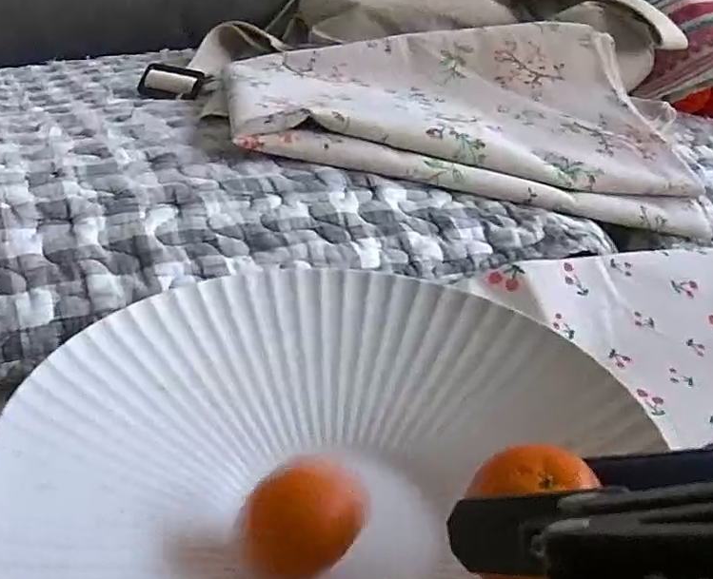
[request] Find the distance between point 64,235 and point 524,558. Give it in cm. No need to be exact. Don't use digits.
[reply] twenty-four centimetres
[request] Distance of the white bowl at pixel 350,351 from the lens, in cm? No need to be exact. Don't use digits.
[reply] twenty-seven centimetres
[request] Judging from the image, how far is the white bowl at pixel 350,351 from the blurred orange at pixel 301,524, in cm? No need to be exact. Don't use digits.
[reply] ten centimetres
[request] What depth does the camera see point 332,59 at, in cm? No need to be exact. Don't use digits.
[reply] fifty-two centimetres
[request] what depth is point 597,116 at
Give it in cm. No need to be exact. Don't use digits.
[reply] forty-nine centimetres
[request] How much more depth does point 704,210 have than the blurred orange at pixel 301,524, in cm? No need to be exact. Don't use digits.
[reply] twenty-seven centimetres
